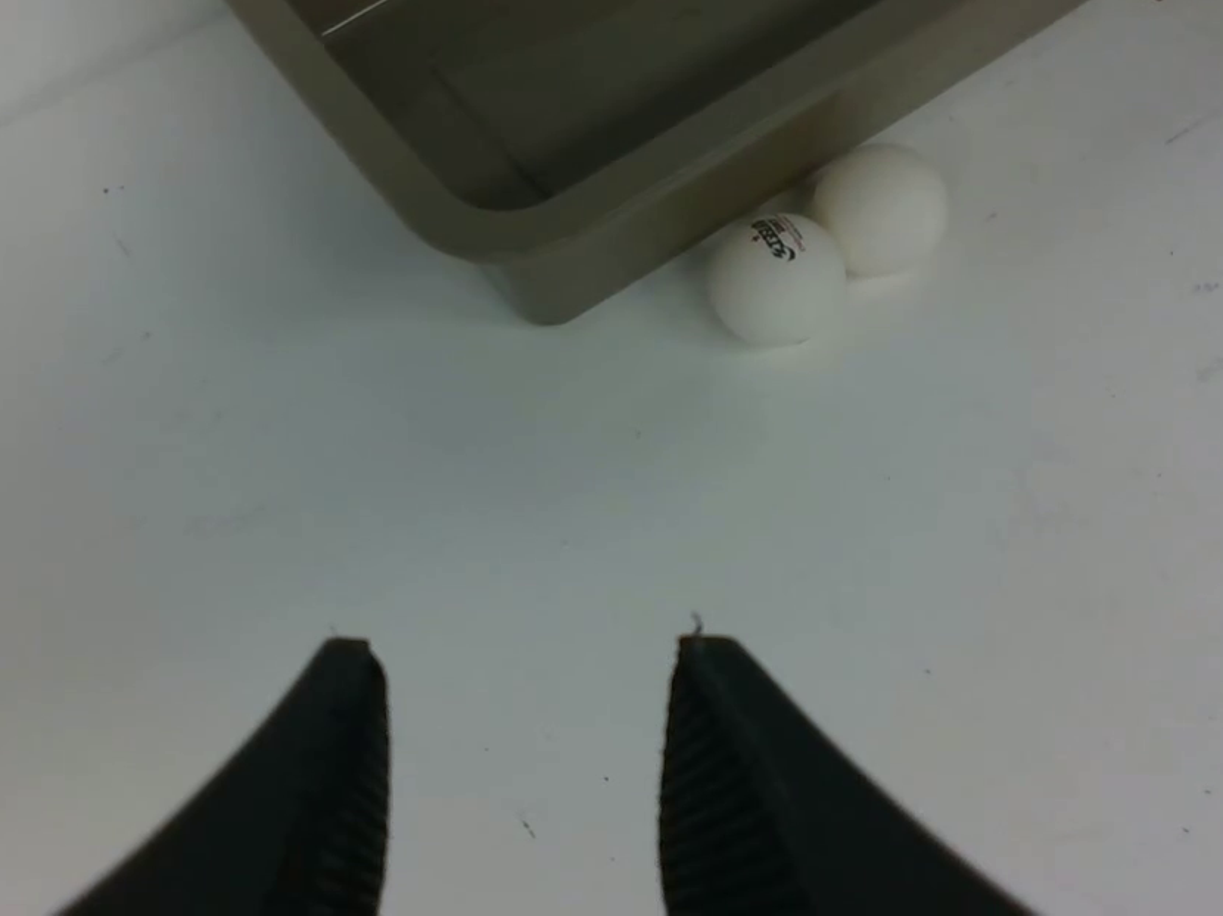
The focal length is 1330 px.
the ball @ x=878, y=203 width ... 0.037 metres
